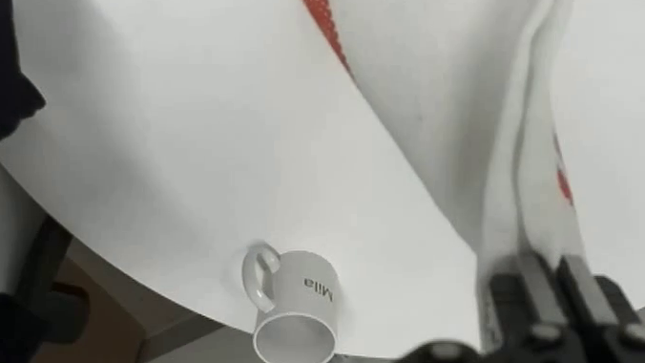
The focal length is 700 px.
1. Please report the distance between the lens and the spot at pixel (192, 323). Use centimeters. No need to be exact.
That's 186 centimeters.
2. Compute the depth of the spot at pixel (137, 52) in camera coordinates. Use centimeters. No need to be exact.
Somewhere near 64 centimeters.
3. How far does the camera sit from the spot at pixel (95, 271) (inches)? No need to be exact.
69 inches from the camera.
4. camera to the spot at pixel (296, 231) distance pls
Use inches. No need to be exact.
About 29 inches.
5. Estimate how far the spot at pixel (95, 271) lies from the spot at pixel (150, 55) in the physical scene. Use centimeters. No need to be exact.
About 122 centimeters, straight-line.
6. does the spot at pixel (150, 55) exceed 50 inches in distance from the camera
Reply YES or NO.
NO
